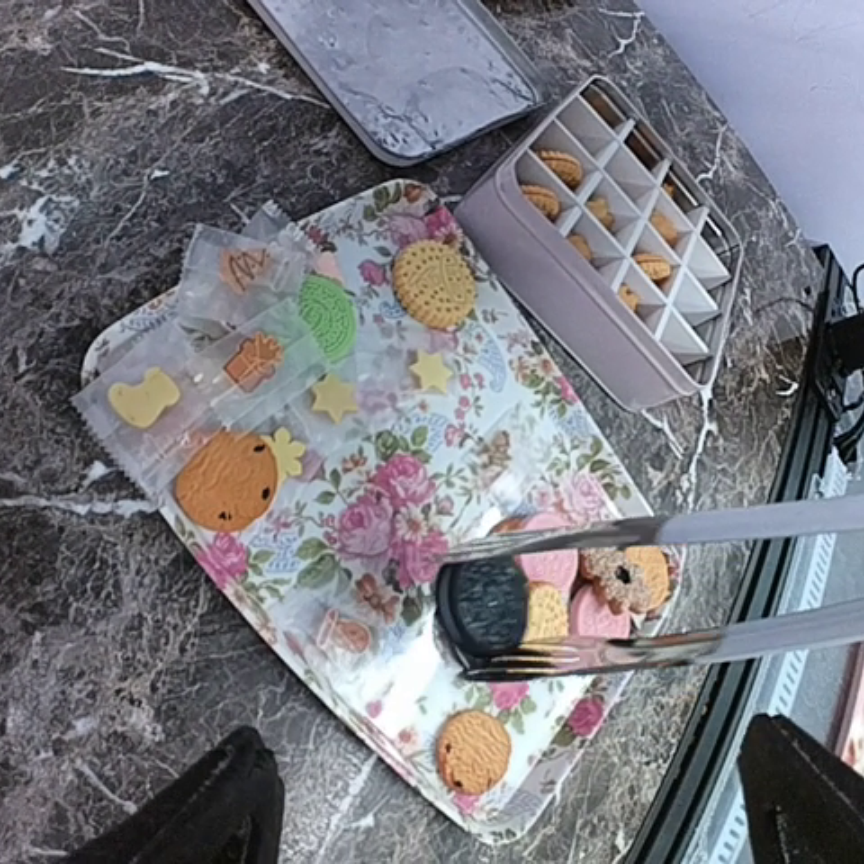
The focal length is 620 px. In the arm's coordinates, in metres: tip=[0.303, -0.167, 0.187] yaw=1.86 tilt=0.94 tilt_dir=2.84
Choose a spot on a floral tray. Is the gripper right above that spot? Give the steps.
Floral tray: pixel (416, 476)
Spot straight below the gripper: (250, 678)
Error right in the picture ~ 0.073 m
Error up in the picture ~ 0.095 m
Picture right, in the arm's axes = (cos(yaw), sin(yaw)) = (cos(1.86), sin(1.86)) = (-0.285, 0.958)
Picture up, in the arm's axes = (-sin(yaw), cos(yaw)) = (-0.958, -0.285)
Move = error right * picture right + error up * picture up = 0.073 * (-0.285, 0.958) + 0.095 * (-0.958, -0.285) = (-0.112, 0.043) m
New position = tip + move = (0.303, -0.167) + (-0.112, 0.043) = (0.191, -0.124) m
Length of the move = sqrt((-0.112)**2 + 0.043**2) = 0.120 m
Lined up (within 0.02 m)? 0.120 >= 0.02, so no
